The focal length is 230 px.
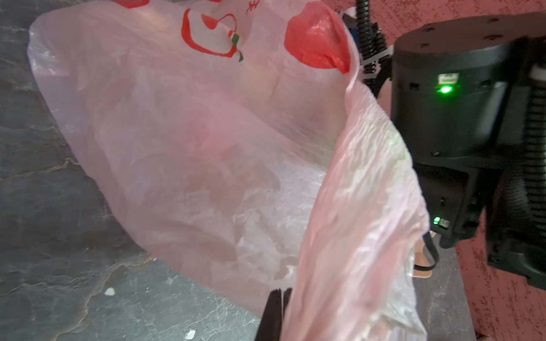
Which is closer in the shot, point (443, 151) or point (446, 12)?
point (443, 151)

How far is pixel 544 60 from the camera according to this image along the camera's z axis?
0.307ft

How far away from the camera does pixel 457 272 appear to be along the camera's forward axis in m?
0.574

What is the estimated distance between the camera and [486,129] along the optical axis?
0.116 meters

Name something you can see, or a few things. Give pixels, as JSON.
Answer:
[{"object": "pale-pink plastic bag", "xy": [190, 130]}]

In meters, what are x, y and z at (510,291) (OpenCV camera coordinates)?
(0.614, 0.292, 0.552)

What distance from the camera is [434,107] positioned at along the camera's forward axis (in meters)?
0.117

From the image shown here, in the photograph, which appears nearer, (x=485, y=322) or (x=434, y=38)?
(x=434, y=38)

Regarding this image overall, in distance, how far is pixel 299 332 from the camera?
6.9 centimetres

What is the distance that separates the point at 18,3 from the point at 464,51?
34.9cm

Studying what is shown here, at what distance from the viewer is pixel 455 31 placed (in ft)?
0.394

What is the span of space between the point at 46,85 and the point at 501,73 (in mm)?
326

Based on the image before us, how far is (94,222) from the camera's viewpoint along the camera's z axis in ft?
0.661

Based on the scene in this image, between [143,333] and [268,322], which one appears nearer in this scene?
[268,322]

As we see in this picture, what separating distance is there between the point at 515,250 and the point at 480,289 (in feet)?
2.331

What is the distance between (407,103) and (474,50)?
0.035m

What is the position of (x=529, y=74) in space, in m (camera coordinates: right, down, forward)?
(0.117, -0.041, 0.098)

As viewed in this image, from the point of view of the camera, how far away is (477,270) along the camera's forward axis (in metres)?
0.610
